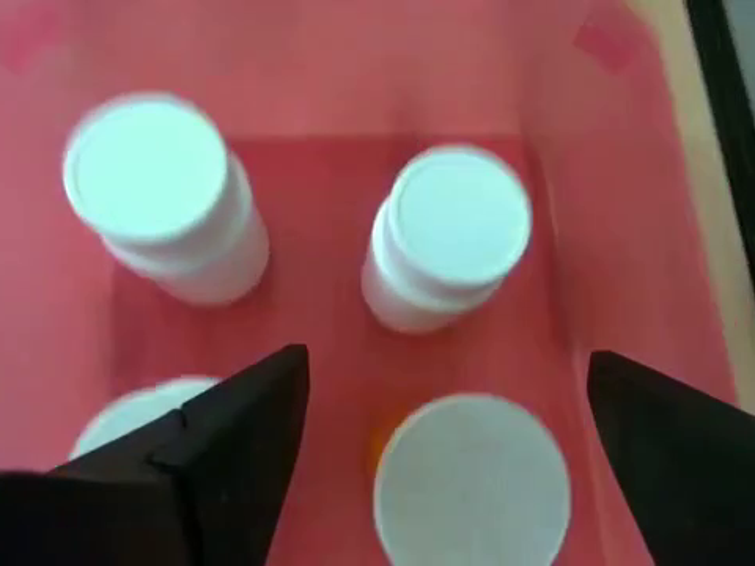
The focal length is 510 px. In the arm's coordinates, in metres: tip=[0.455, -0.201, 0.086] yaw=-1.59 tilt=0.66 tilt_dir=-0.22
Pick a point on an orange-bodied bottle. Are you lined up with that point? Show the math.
Orange-bodied bottle: pixel (472, 463)
Going straight down, the gripper lands at: (407, 403)
Offset right in the picture ~ 0.005 m
Offset up in the picture ~ -0.018 m
Picture right, in the arm's axes = (cos(yaw), sin(yaw)) = (cos(-1.59), sin(-1.59)) = (-0.019, -1.000)
Picture up, in the arm's axes = (-sin(yaw), cos(yaw)) = (1.000, -0.019)
Move = offset right * picture right + offset up * picture up = 0.005 * (-0.019, -1.000) + (-0.018) * (1.000, -0.019) = (-0.018, -0.005) m
Goal = tip + move = (0.455, -0.201) + (-0.018, -0.005) = (0.437, -0.206) m
Distance to move = sqrt((-0.018)**2 + (-0.005)**2) = 0.019 m
Lined up (within 0.02 m)? 0.019 < 0.02, so yes
